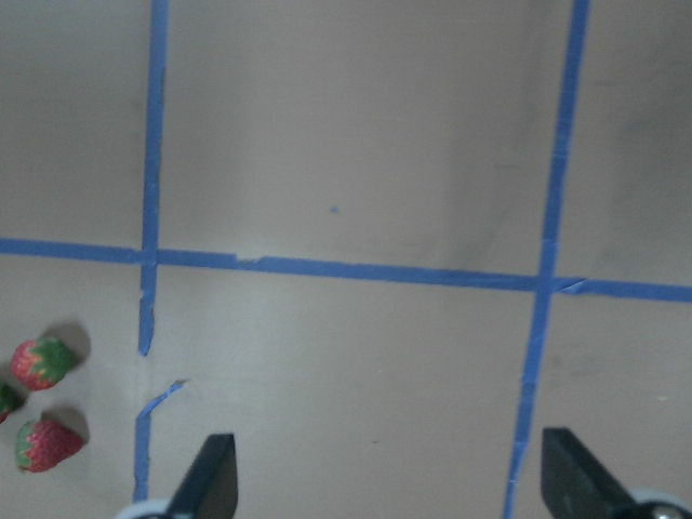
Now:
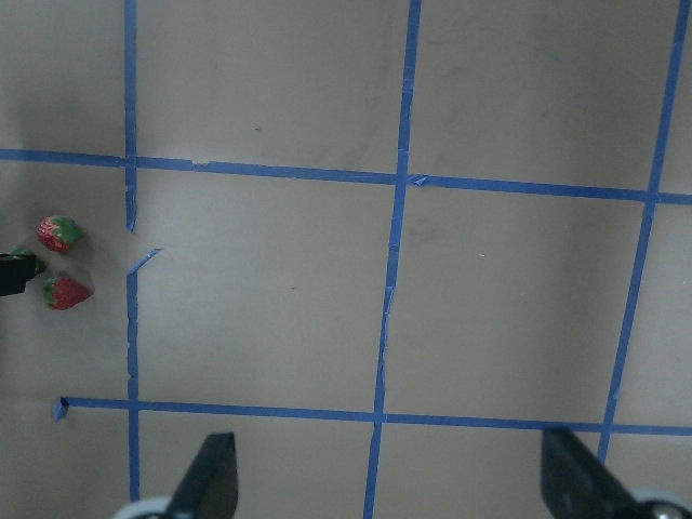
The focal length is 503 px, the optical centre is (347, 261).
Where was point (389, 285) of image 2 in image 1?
[519, 441]
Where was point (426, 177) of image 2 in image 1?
[583, 282]
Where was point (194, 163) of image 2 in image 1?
[239, 259]
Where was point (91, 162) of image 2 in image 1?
[92, 257]
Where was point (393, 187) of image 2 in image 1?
[532, 296]
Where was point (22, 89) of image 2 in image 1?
[1, 154]
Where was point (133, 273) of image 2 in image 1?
[145, 415]
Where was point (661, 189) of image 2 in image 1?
out of view
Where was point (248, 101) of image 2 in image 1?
[320, 170]
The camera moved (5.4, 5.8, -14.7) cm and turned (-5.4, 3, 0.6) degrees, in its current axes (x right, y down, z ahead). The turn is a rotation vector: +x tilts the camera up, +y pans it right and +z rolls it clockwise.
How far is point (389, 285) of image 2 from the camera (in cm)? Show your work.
In image 1: (519, 441)
Lens distortion: small
Without the rotation = (519, 441) rotated by (5.4, -3, -0.6) degrees = (487, 385)
Shift in y = 385 - 285 = 100 px
Pixels from centre = 385 - 261 = 124 px
Depth = (focal length × move down - pixels from centre × move ahead) / shift = (503 × 5.8 - 124 × (-14.7)) / 100 = (2917.4 - (-1822.8)) / 100 = 4740.2 / 100 = 47.4 cm
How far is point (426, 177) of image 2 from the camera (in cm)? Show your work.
In image 1: (583, 282)
Lens distortion: small
Without the rotation = (583, 282) rotated by (5.4, -3, -0.6) degrees = (552, 232)
Shift in x = 552 - 426 = 126 px
Pixels from centre = 552 - 347 = 205 px
Depth = (focal length × move right - pixels from centre × move ahead) / shift = (503 × 5.4 - 205 × (-14.7)) / 126 = (2716.2 - (-3013.5)) / 126 = 5729.7 / 126 = 45.5 cm
